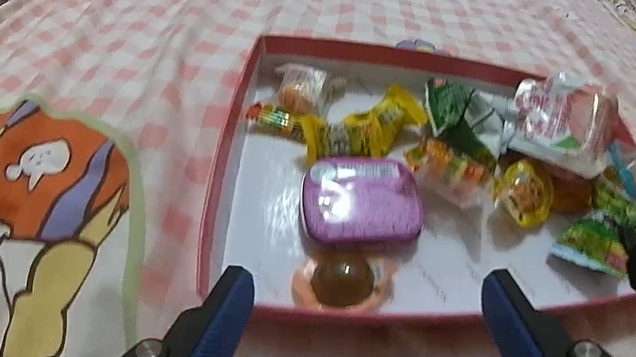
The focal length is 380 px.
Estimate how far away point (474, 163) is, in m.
0.198
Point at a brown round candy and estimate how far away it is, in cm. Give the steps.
Location: (344, 280)
Opposite edges: (311, 279), (374, 279)
Span in pixels = 374 - 311 = 63 px
True span: about 2.8 cm
Distance from the camera = focal length * true span / span in pixels = 380 * 2.8 / 63 = 16.9 cm
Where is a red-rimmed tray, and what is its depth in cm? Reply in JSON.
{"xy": [222, 176], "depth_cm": 17.0}
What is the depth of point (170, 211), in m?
0.163
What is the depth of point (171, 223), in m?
0.162
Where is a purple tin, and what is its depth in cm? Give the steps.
Location: (359, 199)
Opposite edges: (300, 202), (421, 202)
Span in pixels = 421 - 300 = 121 px
True span: about 5.9 cm
Distance from the camera = focal length * true span / span in pixels = 380 * 5.9 / 121 = 18.5 cm
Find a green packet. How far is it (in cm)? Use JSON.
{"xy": [452, 115], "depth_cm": 21.7}
